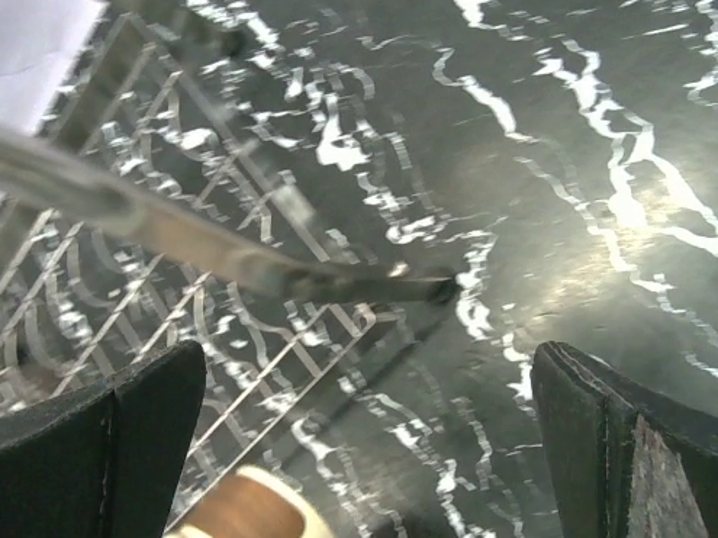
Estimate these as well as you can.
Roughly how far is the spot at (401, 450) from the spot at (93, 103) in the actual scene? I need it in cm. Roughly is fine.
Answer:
42 cm
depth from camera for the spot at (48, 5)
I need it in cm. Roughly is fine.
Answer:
53 cm
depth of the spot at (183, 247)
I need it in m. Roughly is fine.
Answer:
0.20 m
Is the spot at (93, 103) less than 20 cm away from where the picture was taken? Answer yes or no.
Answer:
No
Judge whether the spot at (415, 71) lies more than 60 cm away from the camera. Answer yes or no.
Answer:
No
